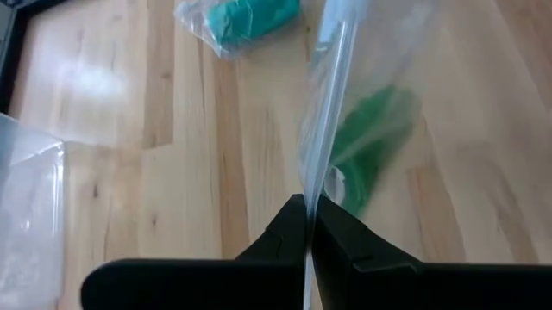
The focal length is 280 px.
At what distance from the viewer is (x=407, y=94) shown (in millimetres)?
259

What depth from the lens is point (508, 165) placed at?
21.9 centimetres

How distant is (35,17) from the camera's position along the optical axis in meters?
0.506

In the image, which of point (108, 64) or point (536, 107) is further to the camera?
point (108, 64)

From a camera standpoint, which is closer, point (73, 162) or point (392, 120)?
point (392, 120)

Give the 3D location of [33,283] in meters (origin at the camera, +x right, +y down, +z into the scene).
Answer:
(-0.286, 0.148, 0.324)

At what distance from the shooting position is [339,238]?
68mm

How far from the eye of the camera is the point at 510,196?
0.213m

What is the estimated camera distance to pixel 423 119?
249 mm

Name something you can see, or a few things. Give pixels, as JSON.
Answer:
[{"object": "clear plastic bag", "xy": [345, 103]}]

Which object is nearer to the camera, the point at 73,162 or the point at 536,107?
the point at 536,107

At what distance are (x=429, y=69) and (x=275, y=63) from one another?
156mm

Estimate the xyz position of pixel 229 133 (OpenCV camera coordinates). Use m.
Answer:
(-0.053, -0.026, 0.307)

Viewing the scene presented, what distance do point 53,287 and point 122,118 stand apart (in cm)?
21.3

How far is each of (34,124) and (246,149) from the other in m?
0.361

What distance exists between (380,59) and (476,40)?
8.4 centimetres

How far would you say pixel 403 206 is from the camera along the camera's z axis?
234 mm

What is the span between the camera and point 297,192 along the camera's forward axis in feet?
0.871
